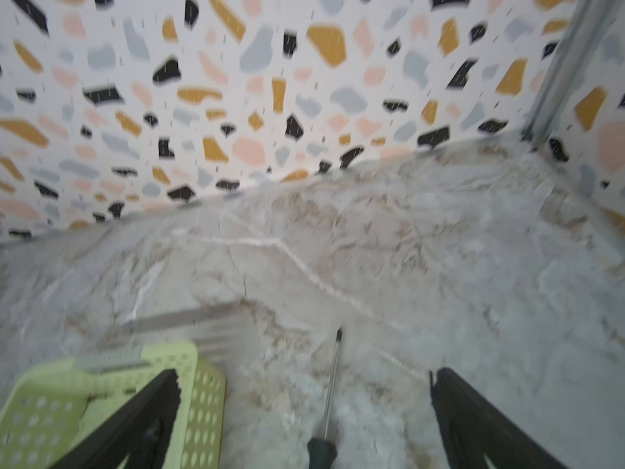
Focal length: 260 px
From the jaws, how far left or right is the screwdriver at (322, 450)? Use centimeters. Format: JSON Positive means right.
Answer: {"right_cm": 1.5}
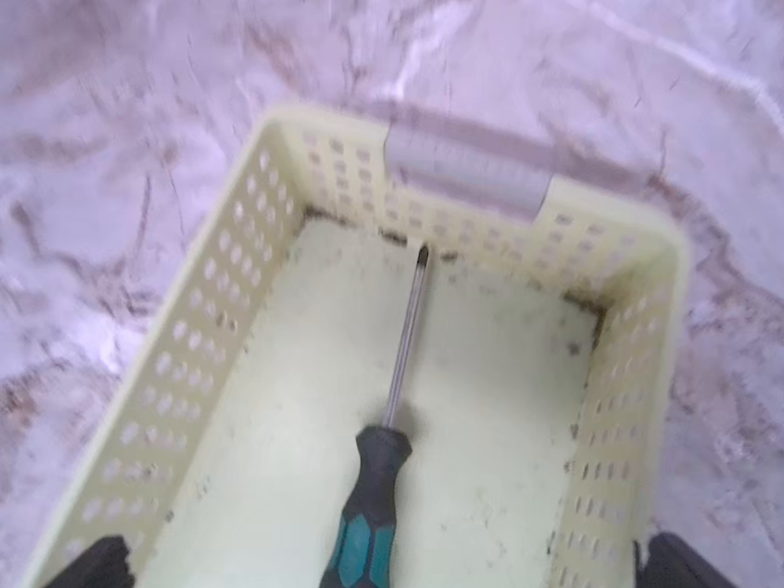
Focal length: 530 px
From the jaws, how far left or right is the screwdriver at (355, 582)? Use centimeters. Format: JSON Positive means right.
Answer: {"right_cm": -1.3}
